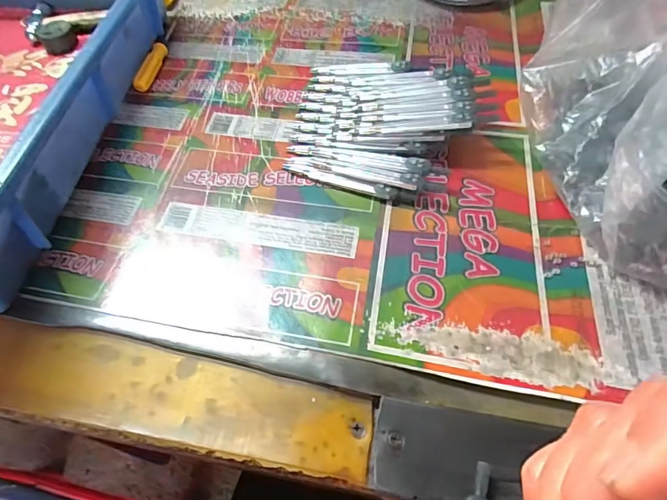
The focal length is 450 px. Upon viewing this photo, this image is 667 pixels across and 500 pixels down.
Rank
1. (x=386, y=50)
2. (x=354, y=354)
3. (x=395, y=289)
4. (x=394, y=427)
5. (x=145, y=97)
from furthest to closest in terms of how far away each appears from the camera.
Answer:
(x=386, y=50)
(x=145, y=97)
(x=395, y=289)
(x=354, y=354)
(x=394, y=427)

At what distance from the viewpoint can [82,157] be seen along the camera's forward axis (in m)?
0.355

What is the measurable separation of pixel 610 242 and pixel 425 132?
148mm

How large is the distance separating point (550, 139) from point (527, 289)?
0.140 metres

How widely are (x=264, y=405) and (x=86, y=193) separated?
229mm

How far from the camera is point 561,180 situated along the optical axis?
35.6cm

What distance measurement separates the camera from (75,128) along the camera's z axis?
0.336 m

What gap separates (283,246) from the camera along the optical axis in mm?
331

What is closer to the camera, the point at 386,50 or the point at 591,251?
the point at 591,251

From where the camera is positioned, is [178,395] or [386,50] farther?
[386,50]

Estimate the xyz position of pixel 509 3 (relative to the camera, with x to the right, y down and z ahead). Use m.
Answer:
(0.193, -0.274, 0.518)

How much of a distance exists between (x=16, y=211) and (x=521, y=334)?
33.2 centimetres

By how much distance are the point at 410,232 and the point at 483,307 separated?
74 mm

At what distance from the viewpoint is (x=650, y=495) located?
3.81 inches

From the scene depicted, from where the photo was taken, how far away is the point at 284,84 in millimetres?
444

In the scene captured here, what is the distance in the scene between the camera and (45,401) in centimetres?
26.2

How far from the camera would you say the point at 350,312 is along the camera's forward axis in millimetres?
300

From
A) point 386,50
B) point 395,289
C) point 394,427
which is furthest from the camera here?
point 386,50

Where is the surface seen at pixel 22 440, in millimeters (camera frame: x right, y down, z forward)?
(-568, 349, 782)

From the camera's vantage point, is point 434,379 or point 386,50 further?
point 386,50

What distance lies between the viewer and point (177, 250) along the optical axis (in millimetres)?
325

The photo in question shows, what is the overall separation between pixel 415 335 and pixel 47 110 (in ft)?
0.961

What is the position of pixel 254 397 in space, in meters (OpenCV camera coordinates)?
(-0.047, 0.087, 0.265)
